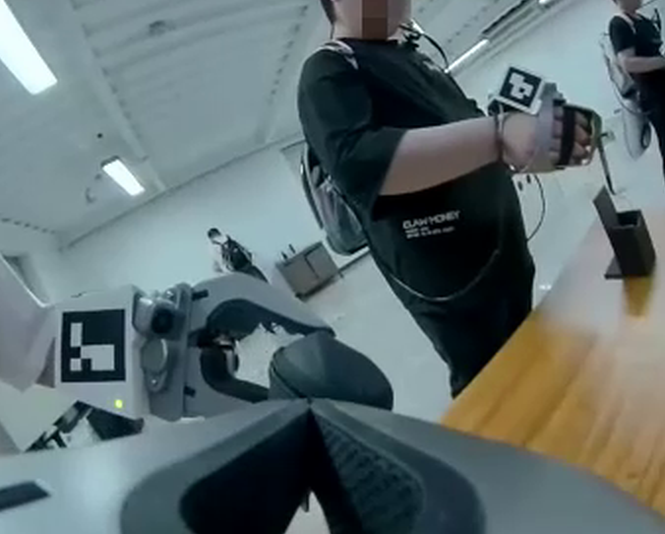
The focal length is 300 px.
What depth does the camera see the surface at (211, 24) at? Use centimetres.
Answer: 182.1
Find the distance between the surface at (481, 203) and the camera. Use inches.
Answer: 23.5
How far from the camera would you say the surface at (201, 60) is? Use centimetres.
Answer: 216.2
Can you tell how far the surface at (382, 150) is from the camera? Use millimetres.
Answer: 476
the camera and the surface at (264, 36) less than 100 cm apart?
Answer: Nope.
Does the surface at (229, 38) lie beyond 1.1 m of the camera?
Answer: Yep.
